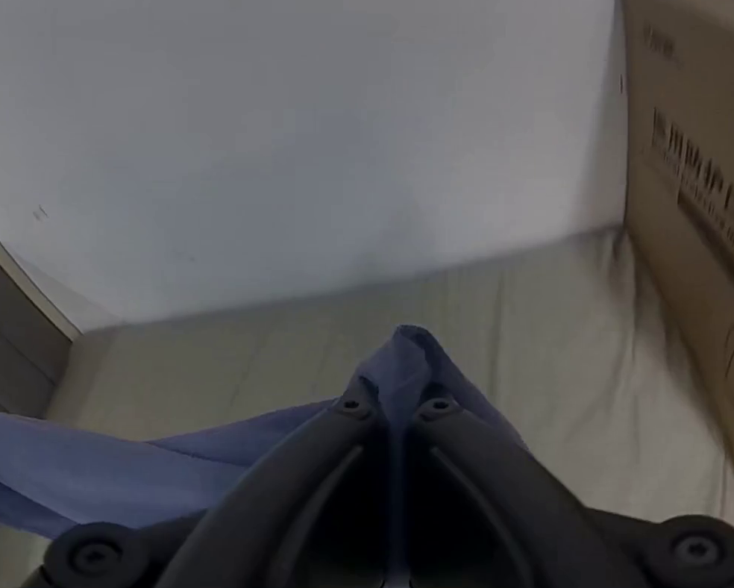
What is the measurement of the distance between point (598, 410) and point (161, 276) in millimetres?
918

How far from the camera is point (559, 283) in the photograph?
726mm

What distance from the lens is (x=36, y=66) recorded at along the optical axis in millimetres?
547

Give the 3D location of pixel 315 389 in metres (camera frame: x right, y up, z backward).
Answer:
(-0.091, -0.171, -0.750)

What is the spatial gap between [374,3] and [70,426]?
1.118 m

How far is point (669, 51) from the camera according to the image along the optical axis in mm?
389

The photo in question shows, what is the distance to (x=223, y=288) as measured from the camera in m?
0.942

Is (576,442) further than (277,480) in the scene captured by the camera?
Yes

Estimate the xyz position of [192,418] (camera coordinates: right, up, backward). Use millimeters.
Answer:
(-340, -257, -785)

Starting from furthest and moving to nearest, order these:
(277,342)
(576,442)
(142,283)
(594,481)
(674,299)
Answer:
(142,283), (277,342), (674,299), (576,442), (594,481)

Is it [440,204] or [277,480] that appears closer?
[277,480]

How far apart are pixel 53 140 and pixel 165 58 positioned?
0.338 m

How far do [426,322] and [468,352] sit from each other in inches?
4.16

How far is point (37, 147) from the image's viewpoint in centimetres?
67.7

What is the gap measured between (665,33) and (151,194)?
35.82 inches

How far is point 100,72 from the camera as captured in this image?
56.7cm

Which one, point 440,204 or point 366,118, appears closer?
point 366,118

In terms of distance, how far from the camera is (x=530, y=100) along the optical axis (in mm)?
592

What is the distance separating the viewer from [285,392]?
766 millimetres

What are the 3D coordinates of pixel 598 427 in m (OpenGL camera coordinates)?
(0.321, -0.205, -0.536)

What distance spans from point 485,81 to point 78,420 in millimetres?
1142

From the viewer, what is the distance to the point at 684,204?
19.06 inches

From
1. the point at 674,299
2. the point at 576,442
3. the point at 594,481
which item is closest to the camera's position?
the point at 594,481
